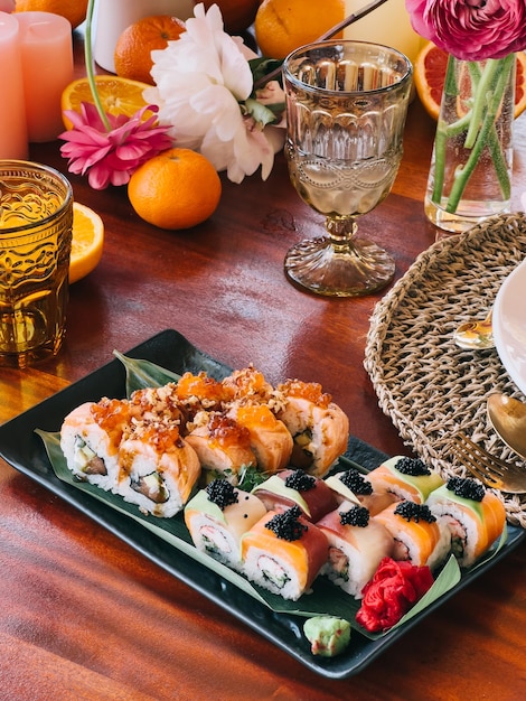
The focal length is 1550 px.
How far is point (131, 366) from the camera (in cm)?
90.7
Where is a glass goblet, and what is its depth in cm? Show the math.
Location: (344, 157)
Edges: (337, 296), (348, 40)
Size in pixels = √((348 − 337)² + (296 − 40)²) = 256 px
True size ≈ 16.4 cm
Distance = focal length × true size / size in pixels = 1550 × 16.4 / 256 = 99.3 cm
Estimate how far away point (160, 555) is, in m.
0.800
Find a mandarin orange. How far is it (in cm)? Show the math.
Location: (175, 189)
Edges: (128, 195), (221, 184)
Size in pixels = √((221 − 128)² + (195 − 184)²) = 94 px
True size ≈ 6.4 cm
Distance = focal length × true size / size in pixels = 1550 × 6.4 / 94 = 105.5 cm
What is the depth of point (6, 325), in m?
0.938
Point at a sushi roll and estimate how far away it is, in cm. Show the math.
Location: (313, 426)
Edges: (297, 380), (328, 470)
Size in pixels = √((328 − 297)² + (470 − 380)²) = 95 px
True size ≈ 5.2 cm
Distance = focal length × true size / size in pixels = 1550 × 5.2 / 95 = 84.8 cm
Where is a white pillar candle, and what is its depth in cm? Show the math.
Location: (45, 71)
Edges: (45, 12), (45, 140)
Size in pixels = 140 − 12 = 128 px
True size ≈ 9.7 cm
Distance = focal length × true size / size in pixels = 1550 × 9.7 / 128 = 117.5 cm
